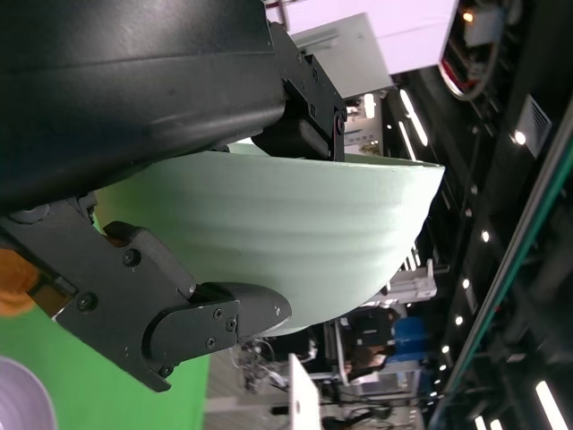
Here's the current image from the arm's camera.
Input: Estimate the camera's range to the point at <43, 158>. Round it. Don't use digits.
Output: Four centimetres
Input: Which has the larger distance to the camera, the point at <543, 198> or the point at <503, 119>?
Output: The point at <503, 119>
Input: What's the distance from my viewpoint to the point at <474, 366>? Round it. Don't use digits.
Output: Four hundred seventy centimetres
Input: Check if the point at <554, 164> is closer to camera than the point at <527, 264>.
Output: Yes
Input: What's the distance from my viewpoint to the point at <509, 229>? Round it. Don't use digits.
Output: Three hundred seventy-one centimetres
Input: Calculate the distance from the point at <503, 119> to the point at <527, 264>. Round it. Don't use digits.
Output: One hundred forty-seven centimetres
